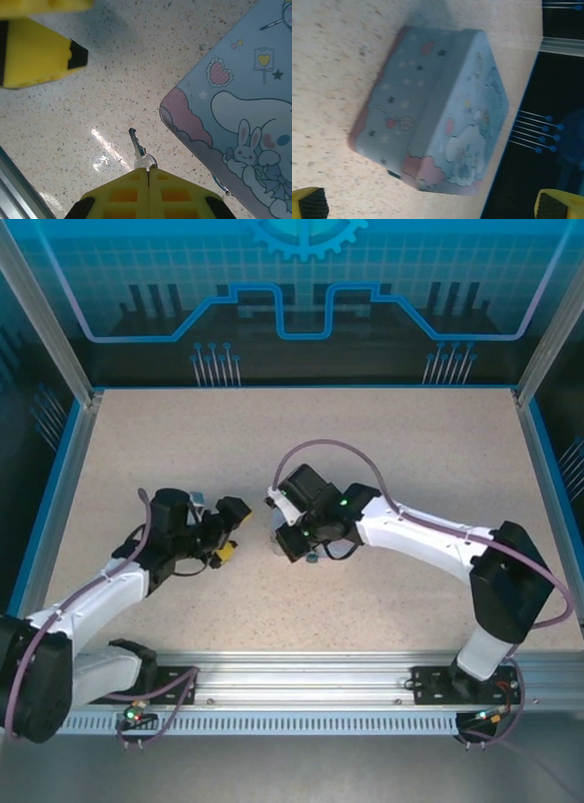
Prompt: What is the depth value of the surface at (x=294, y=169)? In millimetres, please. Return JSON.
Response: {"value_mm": 155}

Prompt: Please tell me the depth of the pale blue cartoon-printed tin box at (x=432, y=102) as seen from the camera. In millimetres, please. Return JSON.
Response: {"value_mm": 167}

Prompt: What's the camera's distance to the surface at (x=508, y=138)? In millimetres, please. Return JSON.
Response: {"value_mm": 823}

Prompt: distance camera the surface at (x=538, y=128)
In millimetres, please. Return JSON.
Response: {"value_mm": 792}

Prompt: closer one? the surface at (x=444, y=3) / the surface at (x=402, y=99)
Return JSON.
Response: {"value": "surface at (x=402, y=99)"}

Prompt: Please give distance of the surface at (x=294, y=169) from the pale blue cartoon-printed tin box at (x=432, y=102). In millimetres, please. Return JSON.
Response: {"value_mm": 107}

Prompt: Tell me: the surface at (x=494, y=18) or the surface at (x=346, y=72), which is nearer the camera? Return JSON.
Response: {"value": "surface at (x=346, y=72)"}

